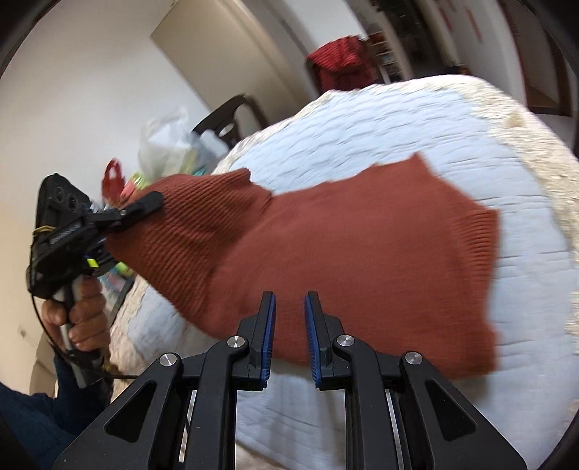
What is the Euclidean distance between the point at (451, 212) and the point at (290, 222) (centimeters)?
Answer: Approximately 14.6 centimeters
What is the Euclidean distance between the point at (132, 328) and the point at (457, 298) (centimeters)?
Answer: Approximately 43.6 centimeters
What is the Euclidean distance between the point at (293, 343) and the point at (245, 420) (centimeters)?
Answer: Approximately 7.2 centimeters
Depth reading at the point at (132, 328) (centimeters)?
Answer: Approximately 30.1 centimeters
I want to know how far the point at (261, 172) is from the camera. Measure in centimeters.
Answer: Approximately 40.7 centimeters
which of the point at (290, 222) and the point at (451, 212) does the camera see from farther away
Answer: The point at (290, 222)
